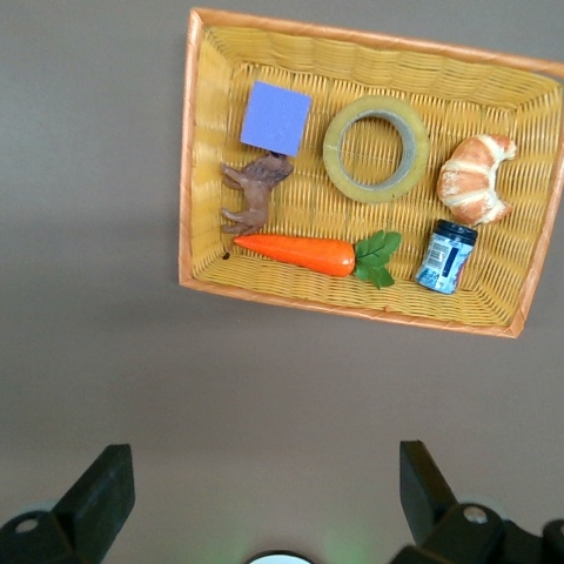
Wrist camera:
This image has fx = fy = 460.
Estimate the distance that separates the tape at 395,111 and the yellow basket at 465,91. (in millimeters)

~87 mm

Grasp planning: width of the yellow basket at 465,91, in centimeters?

~39.3 cm

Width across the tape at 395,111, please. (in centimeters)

~11.1 cm

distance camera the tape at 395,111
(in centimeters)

~46.7 cm

